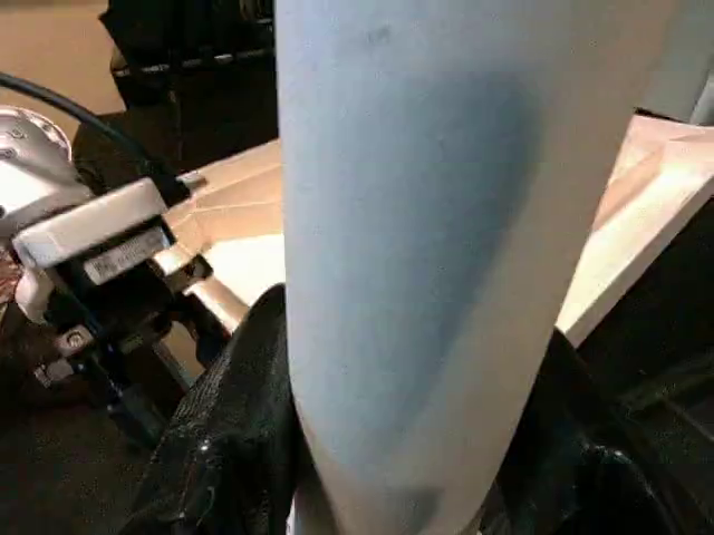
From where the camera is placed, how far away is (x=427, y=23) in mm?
40

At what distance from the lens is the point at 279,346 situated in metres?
0.074

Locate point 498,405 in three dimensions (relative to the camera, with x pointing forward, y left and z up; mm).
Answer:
(65, -21, -20)

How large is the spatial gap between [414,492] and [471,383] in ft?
0.075

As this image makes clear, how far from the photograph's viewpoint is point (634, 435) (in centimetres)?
6.1

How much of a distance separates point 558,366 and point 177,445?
60 mm

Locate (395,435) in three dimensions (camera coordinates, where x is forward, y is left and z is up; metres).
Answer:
(0.064, -0.006, -0.024)

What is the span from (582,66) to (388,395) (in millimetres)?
46

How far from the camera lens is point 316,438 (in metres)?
0.070

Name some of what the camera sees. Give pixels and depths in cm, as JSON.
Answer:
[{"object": "tube", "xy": [436, 258], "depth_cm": 5.1}]

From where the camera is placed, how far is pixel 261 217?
378 millimetres

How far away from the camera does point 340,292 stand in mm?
57

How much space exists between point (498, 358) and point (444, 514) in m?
0.033

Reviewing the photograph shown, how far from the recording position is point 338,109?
0.047 m

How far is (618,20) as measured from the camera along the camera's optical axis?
4.2cm
